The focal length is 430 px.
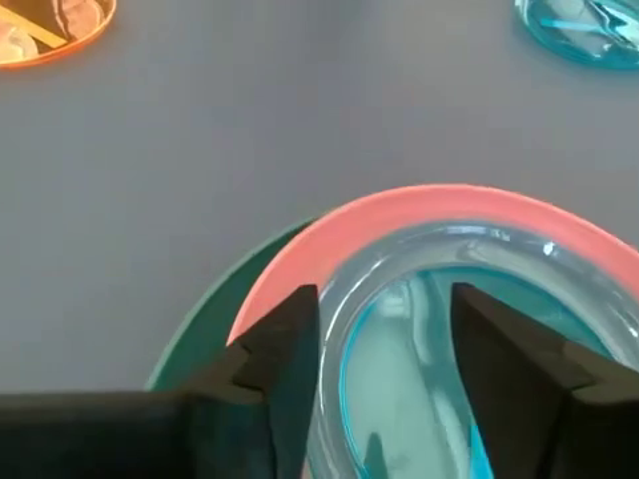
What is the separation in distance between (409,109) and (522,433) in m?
0.287

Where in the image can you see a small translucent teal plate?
(446, 333)

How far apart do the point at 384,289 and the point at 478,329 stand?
0.104 metres

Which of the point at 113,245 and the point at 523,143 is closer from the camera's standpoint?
the point at 113,245

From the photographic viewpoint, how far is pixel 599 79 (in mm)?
354

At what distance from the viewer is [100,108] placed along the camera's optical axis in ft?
1.042

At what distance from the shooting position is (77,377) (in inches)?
8.07

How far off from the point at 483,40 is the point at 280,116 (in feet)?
0.688

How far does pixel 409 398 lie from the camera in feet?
0.559

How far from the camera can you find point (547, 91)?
0.342 metres

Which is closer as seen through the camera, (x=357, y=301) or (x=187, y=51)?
(x=357, y=301)

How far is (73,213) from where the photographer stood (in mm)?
263

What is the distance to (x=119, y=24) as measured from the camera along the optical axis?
38.3 cm

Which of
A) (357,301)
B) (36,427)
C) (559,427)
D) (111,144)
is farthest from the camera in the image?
(111,144)

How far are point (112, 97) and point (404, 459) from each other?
1.018 ft

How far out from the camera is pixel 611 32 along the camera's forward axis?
1.269 ft

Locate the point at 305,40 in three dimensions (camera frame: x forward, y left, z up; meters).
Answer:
(0.374, 0.012, 0.172)

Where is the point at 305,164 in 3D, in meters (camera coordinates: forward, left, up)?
(0.289, 0.009, 0.050)
